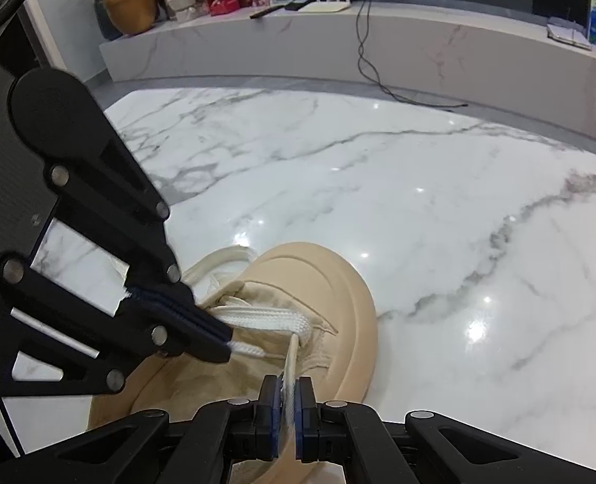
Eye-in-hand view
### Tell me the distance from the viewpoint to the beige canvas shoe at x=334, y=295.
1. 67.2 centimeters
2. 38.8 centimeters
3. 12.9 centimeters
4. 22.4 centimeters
4. 22.4 centimeters

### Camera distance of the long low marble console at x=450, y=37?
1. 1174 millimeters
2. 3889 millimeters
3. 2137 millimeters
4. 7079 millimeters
1. 1174 millimeters

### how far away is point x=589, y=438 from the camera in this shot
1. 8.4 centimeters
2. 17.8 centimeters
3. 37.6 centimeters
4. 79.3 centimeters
2. 17.8 centimeters

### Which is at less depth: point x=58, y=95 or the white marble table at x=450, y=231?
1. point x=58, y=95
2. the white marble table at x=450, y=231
1. point x=58, y=95

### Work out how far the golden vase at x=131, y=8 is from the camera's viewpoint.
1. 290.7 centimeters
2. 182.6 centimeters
2. 182.6 centimeters

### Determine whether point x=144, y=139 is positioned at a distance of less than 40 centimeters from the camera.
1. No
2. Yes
1. No

